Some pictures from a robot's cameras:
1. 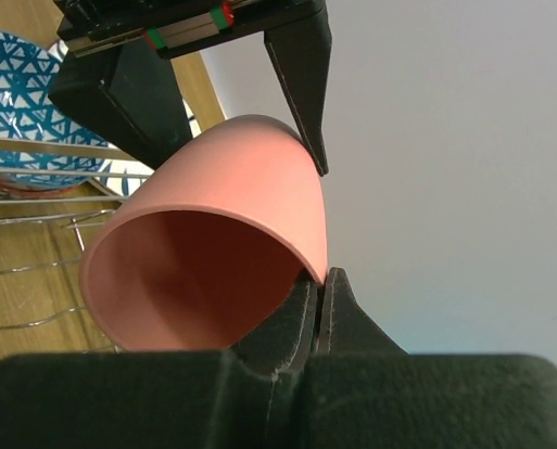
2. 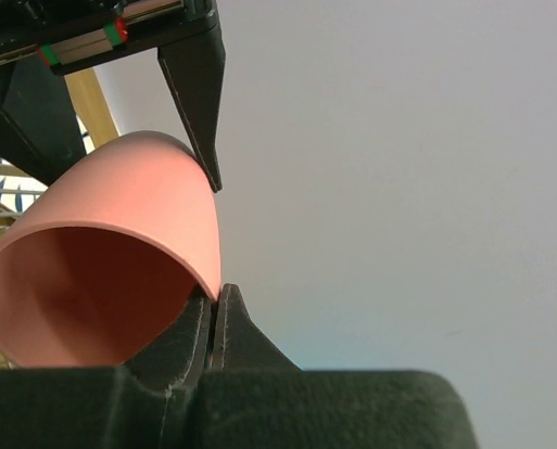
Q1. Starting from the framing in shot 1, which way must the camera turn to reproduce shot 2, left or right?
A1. Right

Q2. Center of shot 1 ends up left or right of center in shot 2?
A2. Left

